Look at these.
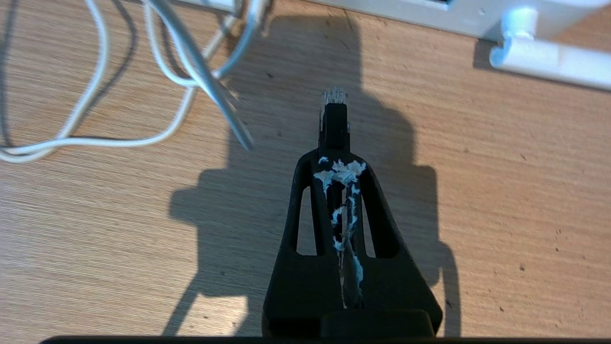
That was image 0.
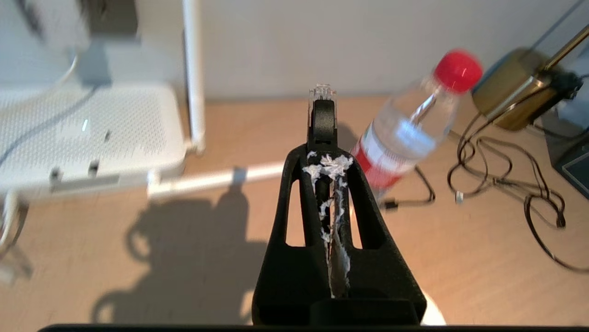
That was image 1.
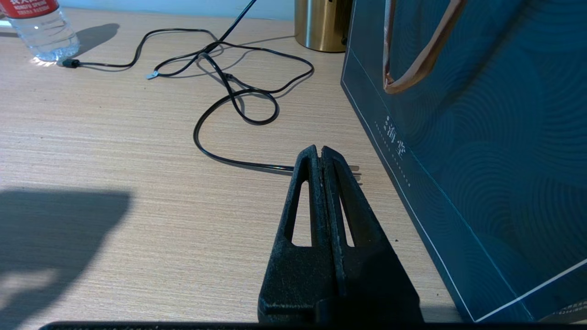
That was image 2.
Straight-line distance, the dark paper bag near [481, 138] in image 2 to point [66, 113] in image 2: 44.2 cm.
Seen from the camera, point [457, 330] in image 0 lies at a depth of 14.8 cm.
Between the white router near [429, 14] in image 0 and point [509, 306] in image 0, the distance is 14.7 cm.
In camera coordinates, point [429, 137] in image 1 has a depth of 25.4 cm.
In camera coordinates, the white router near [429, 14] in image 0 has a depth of 14.9 cm.
